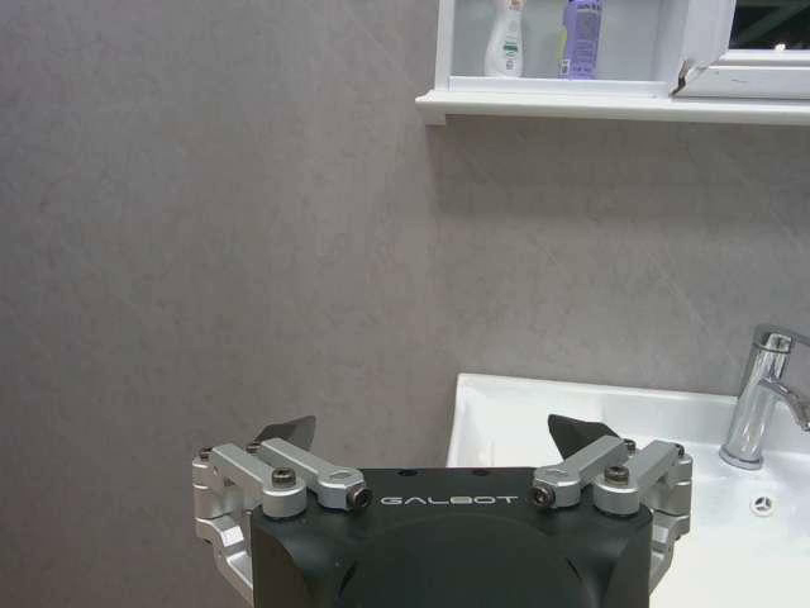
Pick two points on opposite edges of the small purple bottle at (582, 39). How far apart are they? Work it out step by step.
Real size ≈ 4.1 cm
Edge pixels: (563, 38), (598, 40)
Apparent size = √((598 − 563)² + (40 − 38)²) = 35 px
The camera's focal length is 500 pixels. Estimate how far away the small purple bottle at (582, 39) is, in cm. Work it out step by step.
Distance = focal length × real size / apparent size = 500 × 4.1 / 35 = 58.6 cm
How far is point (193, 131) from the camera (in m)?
0.746
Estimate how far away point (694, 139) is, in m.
0.662
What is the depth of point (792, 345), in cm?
60.8
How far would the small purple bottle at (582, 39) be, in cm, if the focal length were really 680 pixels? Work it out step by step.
Distance = focal length × real size / apparent size = 680 × 4.1 / 35 = 79.7 cm
